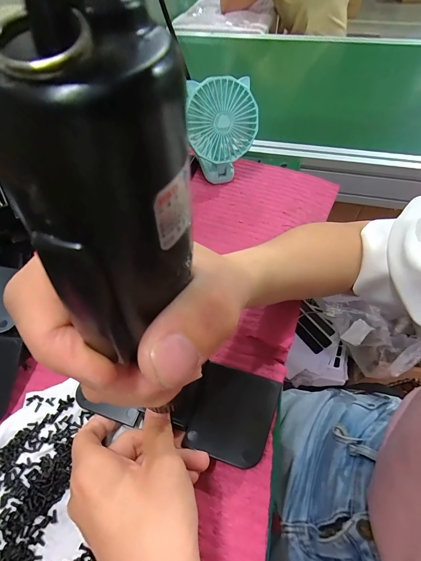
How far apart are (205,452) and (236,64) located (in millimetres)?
1150

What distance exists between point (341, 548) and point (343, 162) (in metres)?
0.513

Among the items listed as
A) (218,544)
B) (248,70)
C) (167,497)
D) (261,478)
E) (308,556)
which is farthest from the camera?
(248,70)

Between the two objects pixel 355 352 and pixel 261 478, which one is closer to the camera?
pixel 261 478

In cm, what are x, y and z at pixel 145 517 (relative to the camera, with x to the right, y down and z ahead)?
(-3.4, 12.5, 15.8)

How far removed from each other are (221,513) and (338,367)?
837mm

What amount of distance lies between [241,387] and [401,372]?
2.222ft

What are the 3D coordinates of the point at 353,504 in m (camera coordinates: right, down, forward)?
(0.154, 0.241, 0.322)

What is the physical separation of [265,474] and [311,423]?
0.250 m

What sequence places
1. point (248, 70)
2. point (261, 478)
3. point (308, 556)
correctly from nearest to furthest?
point (261, 478) → point (308, 556) → point (248, 70)

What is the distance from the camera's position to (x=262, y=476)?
0.228 metres

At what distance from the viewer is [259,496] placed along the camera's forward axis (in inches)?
8.70

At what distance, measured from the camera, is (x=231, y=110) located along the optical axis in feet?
1.265

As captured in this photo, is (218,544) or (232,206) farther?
(232,206)

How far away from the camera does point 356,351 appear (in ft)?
2.711

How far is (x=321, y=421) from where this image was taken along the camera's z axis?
44.4 centimetres

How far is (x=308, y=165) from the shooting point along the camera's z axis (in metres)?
0.513

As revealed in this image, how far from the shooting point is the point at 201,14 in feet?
3.341

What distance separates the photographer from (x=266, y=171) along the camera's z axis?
0.468 meters

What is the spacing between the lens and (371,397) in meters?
0.411

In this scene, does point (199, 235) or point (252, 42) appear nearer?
point (199, 235)

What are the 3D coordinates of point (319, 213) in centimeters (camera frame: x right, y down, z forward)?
(15.3, -9.3, 42.0)
